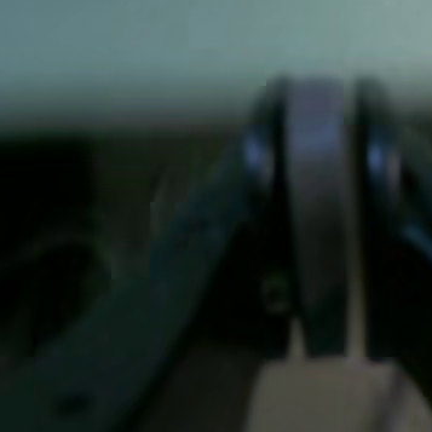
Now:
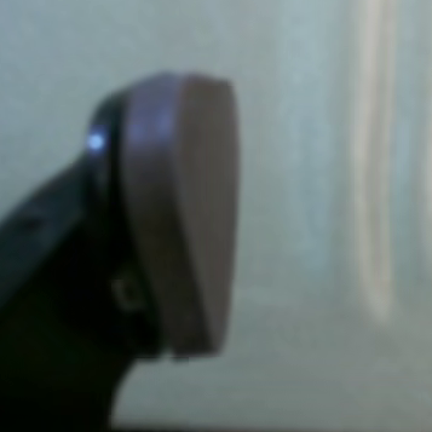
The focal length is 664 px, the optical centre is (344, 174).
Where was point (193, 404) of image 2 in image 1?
out of view
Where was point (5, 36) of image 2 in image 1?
out of view
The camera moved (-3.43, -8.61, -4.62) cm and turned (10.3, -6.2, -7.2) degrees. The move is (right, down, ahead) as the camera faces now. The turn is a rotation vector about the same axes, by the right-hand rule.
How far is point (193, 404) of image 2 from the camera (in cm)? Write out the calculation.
In image 1: out of view, so can't triangulate
Depth ≈ 22.2 cm
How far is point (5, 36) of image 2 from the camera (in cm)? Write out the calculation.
In image 1: out of view, so can't triangulate
Depth ≈ 23.2 cm
